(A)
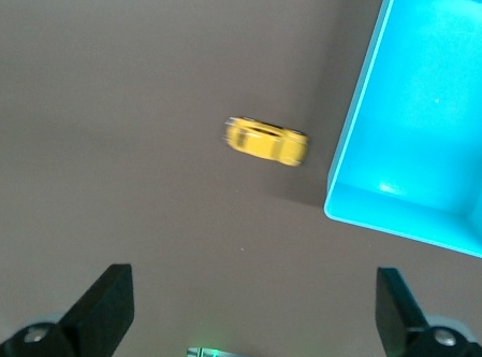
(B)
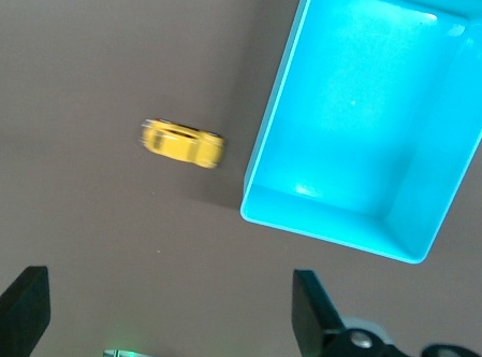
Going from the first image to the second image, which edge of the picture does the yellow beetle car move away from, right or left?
right
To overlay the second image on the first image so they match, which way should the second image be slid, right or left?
right
